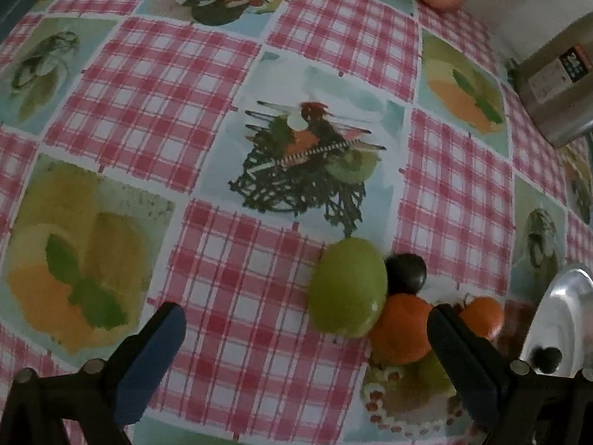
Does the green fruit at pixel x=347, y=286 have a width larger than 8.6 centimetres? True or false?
False.

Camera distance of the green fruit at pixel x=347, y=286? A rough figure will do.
Depth: 13 centimetres.

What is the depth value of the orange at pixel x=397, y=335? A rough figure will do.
Close to 13 centimetres.

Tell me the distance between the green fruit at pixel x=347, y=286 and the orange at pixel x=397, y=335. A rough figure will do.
Around 4 centimetres, point to point.

